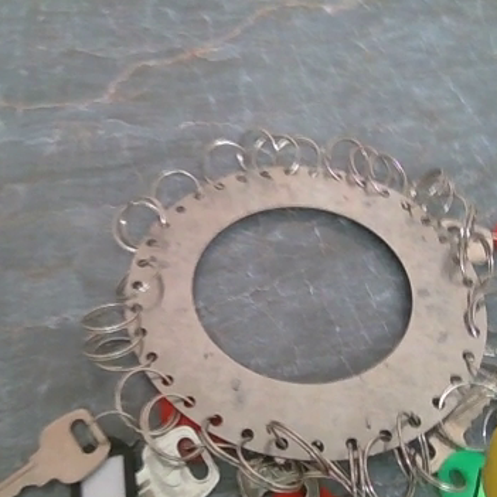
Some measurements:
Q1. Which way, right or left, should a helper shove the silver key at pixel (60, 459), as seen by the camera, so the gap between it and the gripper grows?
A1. Left

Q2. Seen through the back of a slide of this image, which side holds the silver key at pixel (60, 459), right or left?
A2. Right

